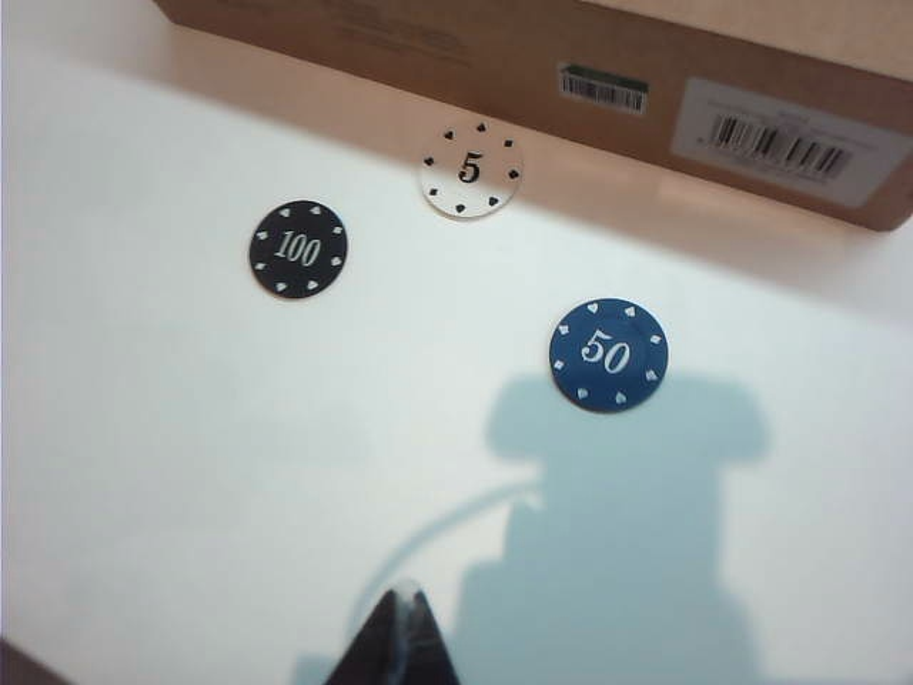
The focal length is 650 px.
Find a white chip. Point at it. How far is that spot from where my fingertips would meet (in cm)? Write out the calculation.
Where the fingertips would meet: pixel (404, 593), depth ≈ 9.6 cm
White chip: pixel (471, 163), depth ≈ 23.7 cm
Forward = object depth - fingertip depth = 23.7 - 9.6 = 14.1 cm
Right of the fingertips ≈ 1.1 cm
Down from the fingertips ≈ -10.2 cm
Distance = sqrt(forward^2 + right^2 + down^2) = sqrt(14.1^2 + 1.1^2 + (-10.2)^2) = 17.4 cm
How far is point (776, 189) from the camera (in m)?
0.208
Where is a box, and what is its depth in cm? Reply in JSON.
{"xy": [781, 120], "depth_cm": 17.8}
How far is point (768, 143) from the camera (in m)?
0.190
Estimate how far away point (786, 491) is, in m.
0.198
